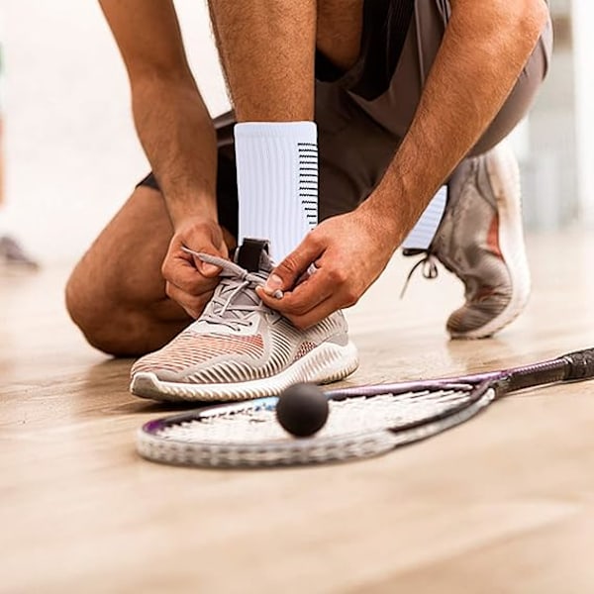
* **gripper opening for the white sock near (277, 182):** 0.08 m
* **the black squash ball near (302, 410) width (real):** 0.04 m
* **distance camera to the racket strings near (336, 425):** 1.59 m
